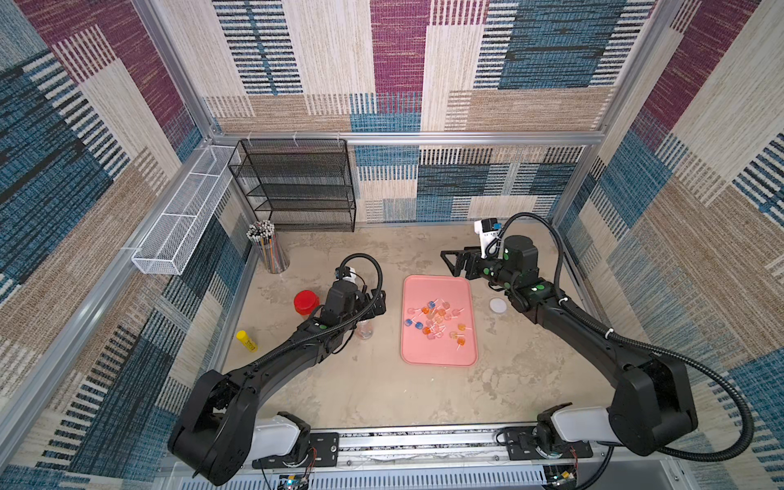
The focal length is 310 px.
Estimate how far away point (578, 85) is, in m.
0.871
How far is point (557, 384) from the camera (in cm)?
84.6
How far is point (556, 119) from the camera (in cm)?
94.9
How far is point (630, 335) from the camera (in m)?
0.889
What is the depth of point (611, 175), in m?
0.945
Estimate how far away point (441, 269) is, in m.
1.097
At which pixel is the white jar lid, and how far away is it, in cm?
(496, 305), 99.8 cm
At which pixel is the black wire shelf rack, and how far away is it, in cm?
(295, 185), 112.5 cm
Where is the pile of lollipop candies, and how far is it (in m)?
(435, 319), 0.968 m
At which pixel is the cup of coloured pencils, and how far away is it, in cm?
(263, 232), 95.9 cm
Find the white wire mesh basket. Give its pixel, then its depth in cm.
(208, 176), 89.2 cm
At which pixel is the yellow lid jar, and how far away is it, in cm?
(242, 335), 84.6 cm
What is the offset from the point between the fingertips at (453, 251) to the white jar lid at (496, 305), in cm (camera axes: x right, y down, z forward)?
17.2, 17.1, 17.5
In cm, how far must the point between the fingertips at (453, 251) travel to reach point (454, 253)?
8.4
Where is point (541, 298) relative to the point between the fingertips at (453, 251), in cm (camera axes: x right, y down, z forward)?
12.7, 9.2, -22.5
